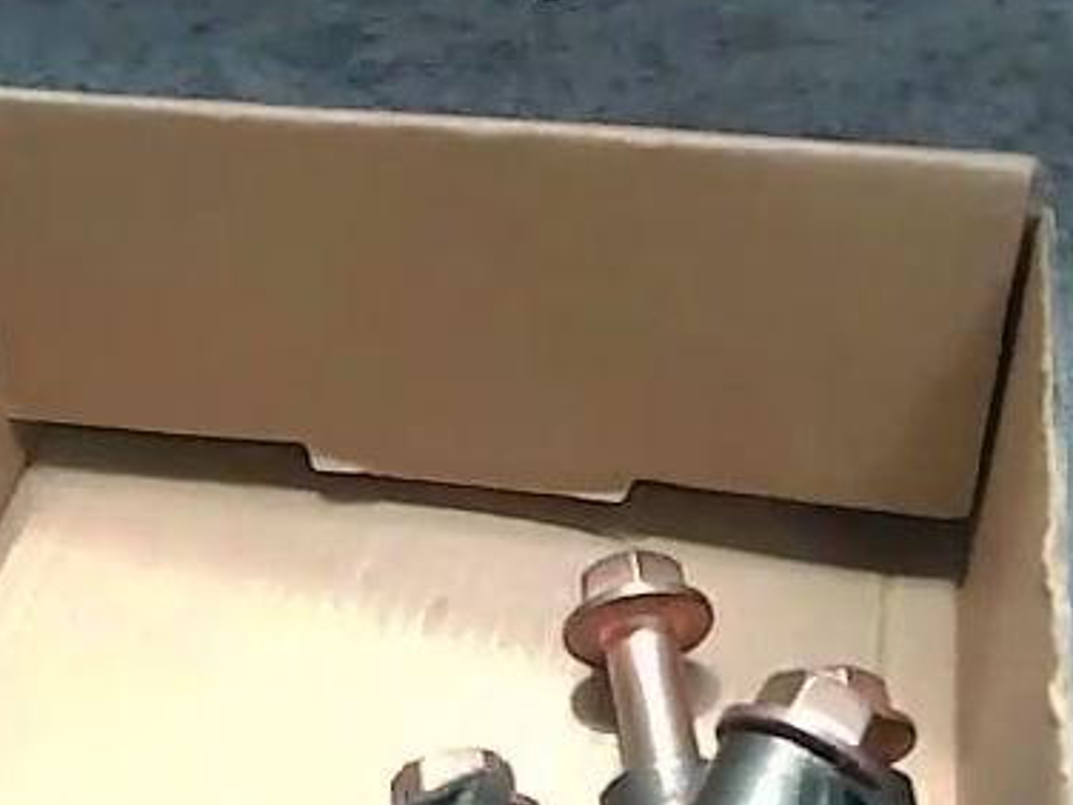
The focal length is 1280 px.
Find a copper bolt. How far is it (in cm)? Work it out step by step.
Pixel: (637, 620)
Edge pixels: (623, 763), (645, 553)
Size in pixels = sqrt((645 - 623)^2 + (763 - 553)^2) = 211 px
Physical size ≈ 2.8 cm
Depth = focal length * physical size / size in pixels = 1280 * 2.8 / 211 = 17.0 cm
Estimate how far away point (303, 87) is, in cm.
26.4
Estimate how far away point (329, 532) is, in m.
0.198
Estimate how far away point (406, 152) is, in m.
0.167
